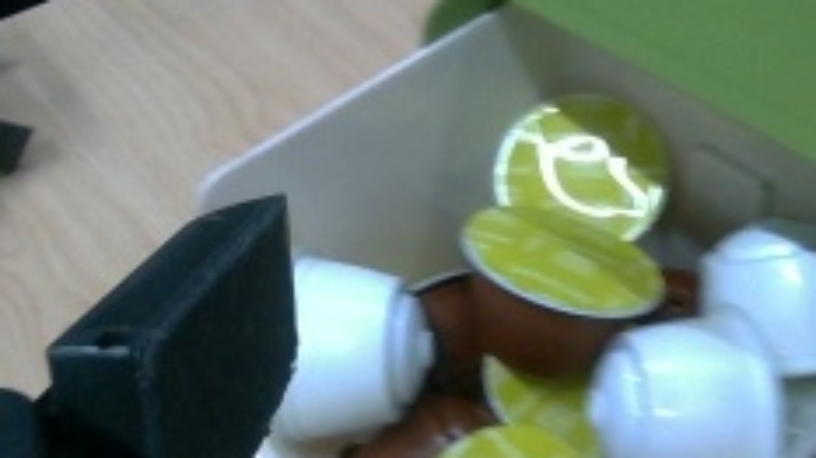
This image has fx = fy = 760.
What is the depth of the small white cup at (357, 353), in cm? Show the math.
True size ≈ 4.0 cm
Edge pixels: (347, 432), (369, 272)
Size in the image = √((369 - 347)² + (432 - 272)²) = 162 px
Depth = focal length × true size / size in the image = 760 × 4.0 / 162 = 18.8 cm
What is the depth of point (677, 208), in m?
0.245
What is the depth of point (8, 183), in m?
0.350
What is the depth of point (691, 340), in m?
0.177
